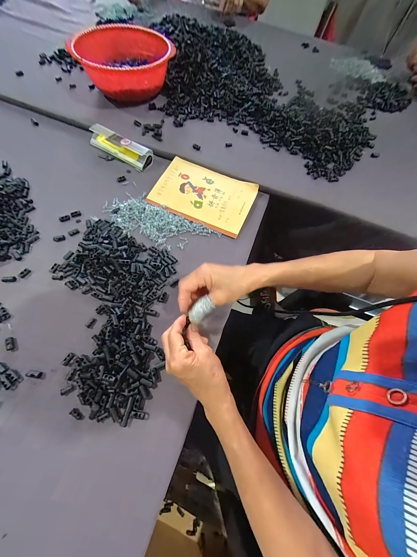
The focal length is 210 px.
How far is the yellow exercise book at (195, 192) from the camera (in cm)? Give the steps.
Edge pixels: (160, 176), (248, 213)
Real size: about 20.6 cm
Size in the image = sqrt((248 - 160)^2 + (213 - 176)^2) = 95 px
Depth = focal length * real size / size in the image = 210 * 20.6 / 95 = 45.5 cm
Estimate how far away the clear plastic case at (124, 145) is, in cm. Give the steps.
Edge pixels: (89, 129), (153, 160)
Real size: about 16.3 cm
Size in the image = sqrt((153 - 89)^2 + (160 - 129)^2) = 71 px
Depth = focal length * real size / size in the image = 210 * 16.3 / 71 = 48.2 cm
